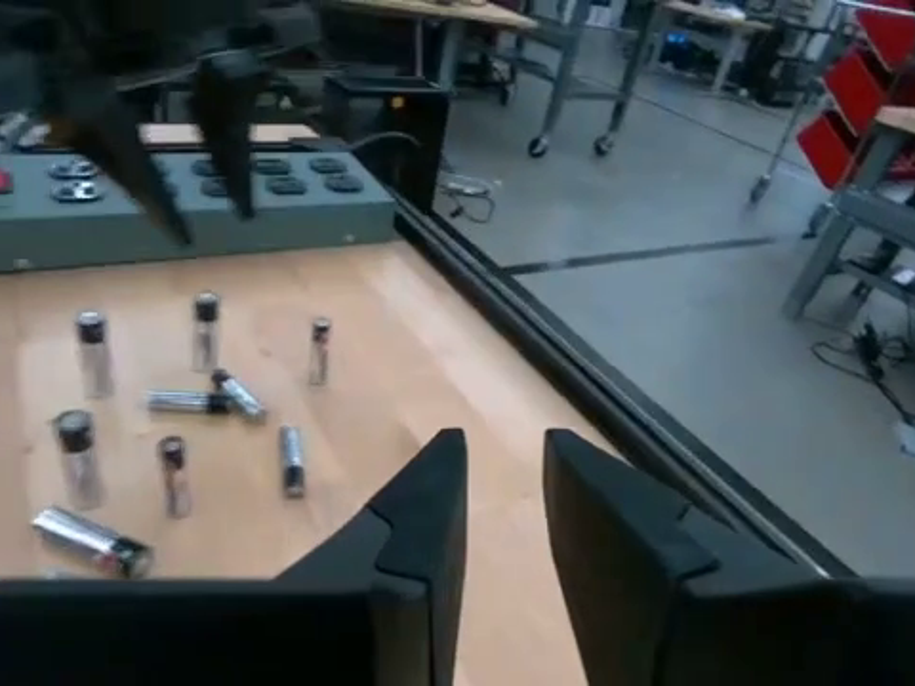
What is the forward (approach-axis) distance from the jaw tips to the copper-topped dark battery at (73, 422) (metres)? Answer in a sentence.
The fingertips would come level with the copper-topped dark battery at (73, 422) after a forward move of 0.133 metres.
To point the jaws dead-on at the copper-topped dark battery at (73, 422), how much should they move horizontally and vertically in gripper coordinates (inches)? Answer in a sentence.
In the gripper's frame, pointing the fingers straight at the copper-topped dark battery at (73, 422) calls for a shift of 6.5 inches left and 2.5 inches down.
